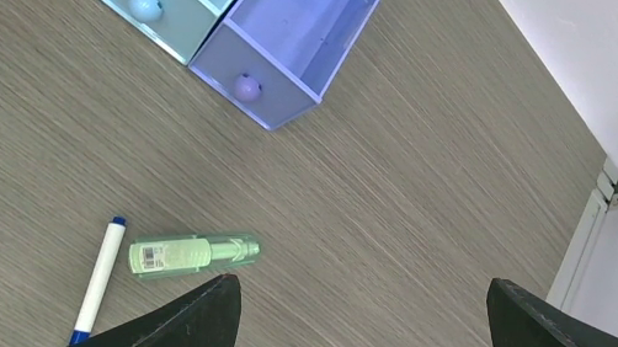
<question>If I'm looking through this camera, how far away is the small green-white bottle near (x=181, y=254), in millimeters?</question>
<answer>310 mm from the camera.</answer>
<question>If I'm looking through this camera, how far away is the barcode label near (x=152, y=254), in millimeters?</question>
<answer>300 mm from the camera.</answer>
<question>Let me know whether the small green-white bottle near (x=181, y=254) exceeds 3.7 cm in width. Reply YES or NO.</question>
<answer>NO</answer>
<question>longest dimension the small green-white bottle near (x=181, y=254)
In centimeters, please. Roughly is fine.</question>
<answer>Looks like 8 cm.</answer>
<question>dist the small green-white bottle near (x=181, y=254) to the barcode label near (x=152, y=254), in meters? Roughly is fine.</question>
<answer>They're about 0.02 m apart.</answer>
